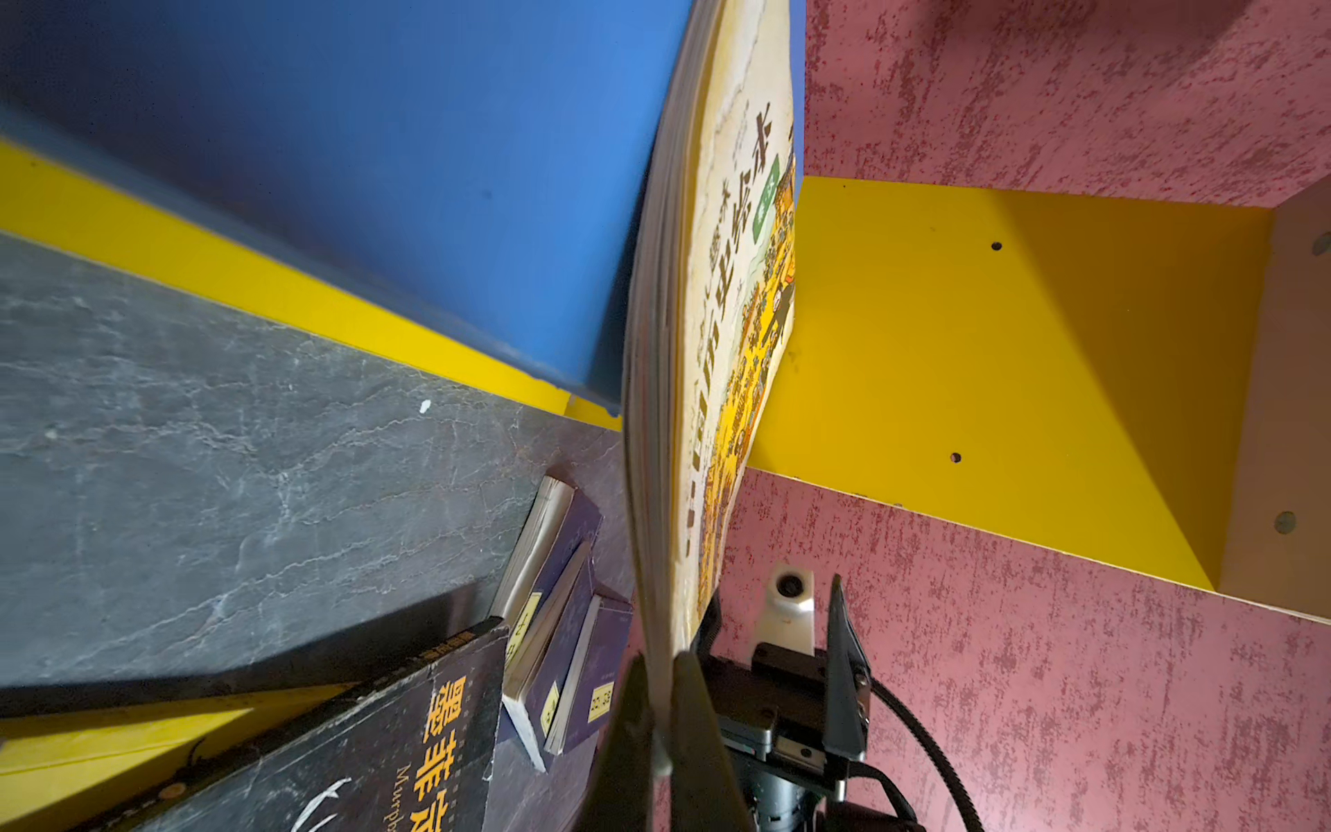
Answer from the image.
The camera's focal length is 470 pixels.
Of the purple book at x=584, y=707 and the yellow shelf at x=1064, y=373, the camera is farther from the purple book.
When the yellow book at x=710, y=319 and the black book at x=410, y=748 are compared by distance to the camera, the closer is the yellow book.
